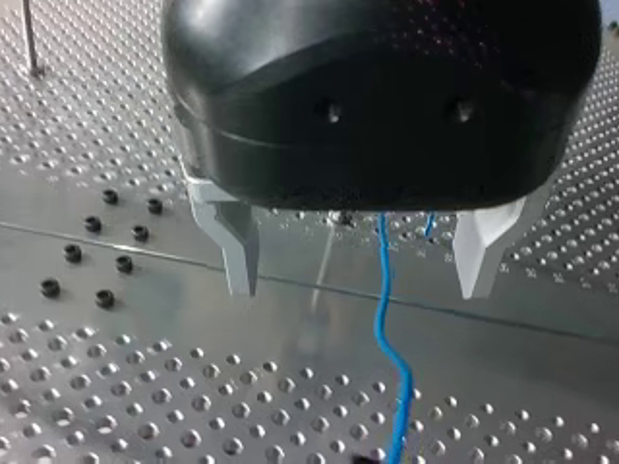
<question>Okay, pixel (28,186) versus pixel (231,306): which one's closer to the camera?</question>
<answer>Of pixel (231,306) and pixel (28,186), the one nearer the lens is pixel (231,306).</answer>
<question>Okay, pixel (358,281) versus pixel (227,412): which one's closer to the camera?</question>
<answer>Of pixel (227,412) and pixel (358,281), the one nearer the lens is pixel (227,412).</answer>
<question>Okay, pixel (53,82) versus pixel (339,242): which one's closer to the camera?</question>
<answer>Of pixel (339,242) and pixel (53,82), the one nearer the lens is pixel (339,242).</answer>
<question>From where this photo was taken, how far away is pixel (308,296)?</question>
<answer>The camera is separated from pixel (308,296) by 36.1 centimeters.</answer>
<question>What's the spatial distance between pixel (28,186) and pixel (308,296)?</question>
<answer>The direct distance between pixel (28,186) and pixel (308,296) works out to 20.4 centimeters.</answer>
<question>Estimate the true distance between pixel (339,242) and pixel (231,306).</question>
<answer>The distance from pixel (339,242) to pixel (231,306) is 9.9 centimeters.</answer>
